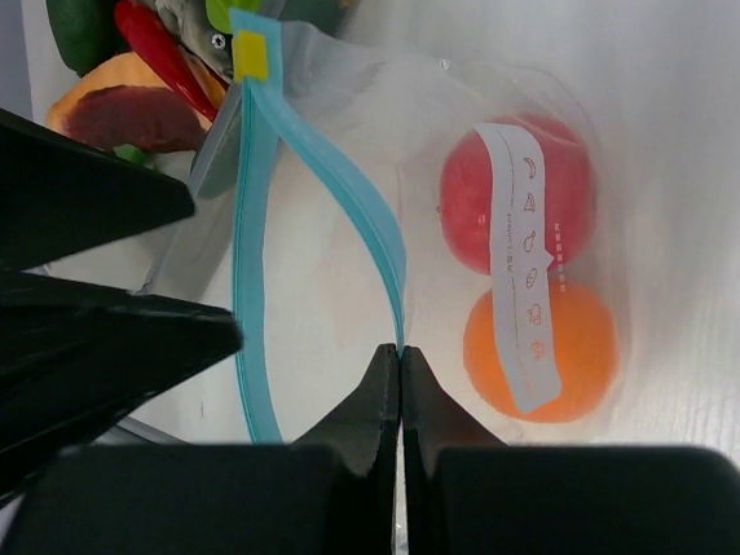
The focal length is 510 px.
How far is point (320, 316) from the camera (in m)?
0.39
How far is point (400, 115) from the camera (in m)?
0.33
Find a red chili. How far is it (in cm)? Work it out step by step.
Pixel: (140, 27)
Edge pixels: (152, 70), (179, 51)
Apparent size = √((179 − 152)² + (70 − 51)²) = 33 px
True size ≈ 2.5 cm
Depth = focal length × true size / apparent size = 510 × 2.5 / 33 = 38.6 cm
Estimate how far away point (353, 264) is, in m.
0.37
